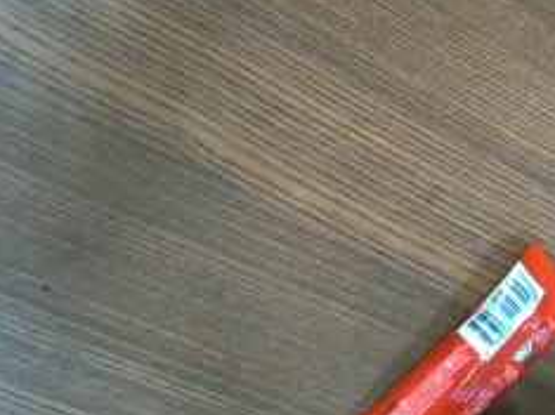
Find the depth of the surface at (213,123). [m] 0.255
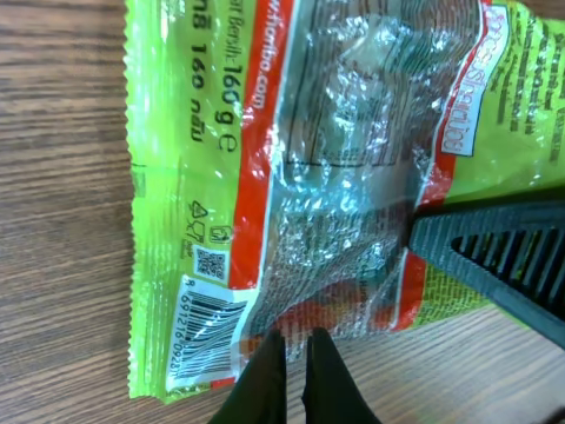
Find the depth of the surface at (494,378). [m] 0.275
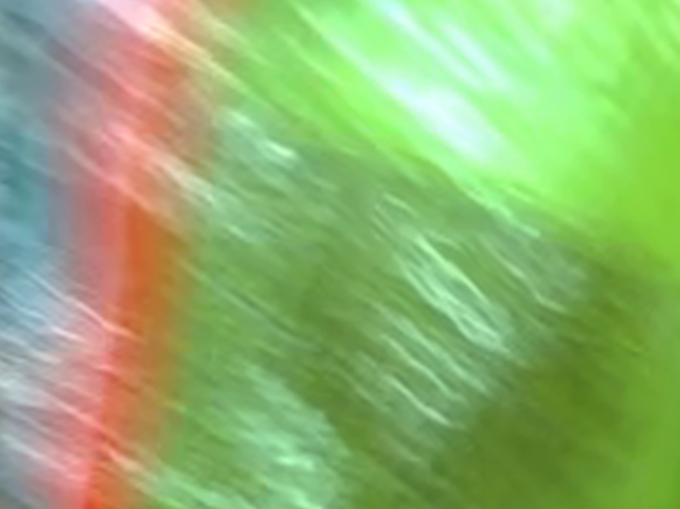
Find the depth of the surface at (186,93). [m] 0.107
